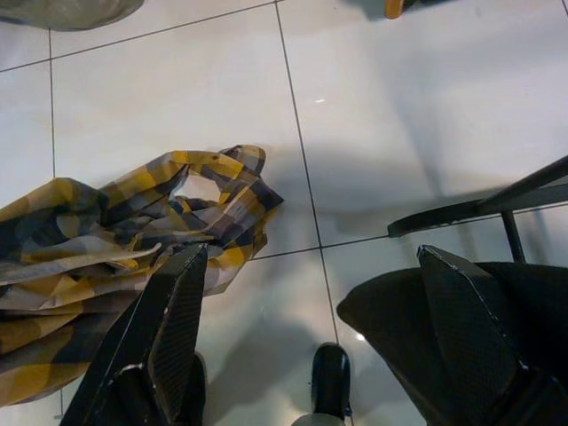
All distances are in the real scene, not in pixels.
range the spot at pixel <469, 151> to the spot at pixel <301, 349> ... 508 millimeters
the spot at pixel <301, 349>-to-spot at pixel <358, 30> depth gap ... 102 millimeters
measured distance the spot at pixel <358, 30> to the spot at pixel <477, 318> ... 824 millimeters
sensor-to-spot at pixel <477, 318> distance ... 78 millimeters
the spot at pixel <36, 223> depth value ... 408 millimeters
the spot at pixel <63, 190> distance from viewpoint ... 455 millimeters
